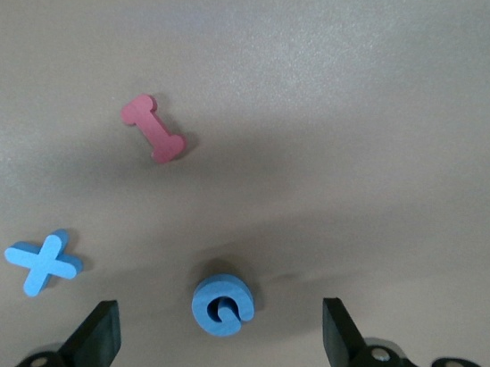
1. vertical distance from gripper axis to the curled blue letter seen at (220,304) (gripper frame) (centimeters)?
Down by 0.4 cm.
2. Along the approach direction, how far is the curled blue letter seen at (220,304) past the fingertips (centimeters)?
0.9 cm.
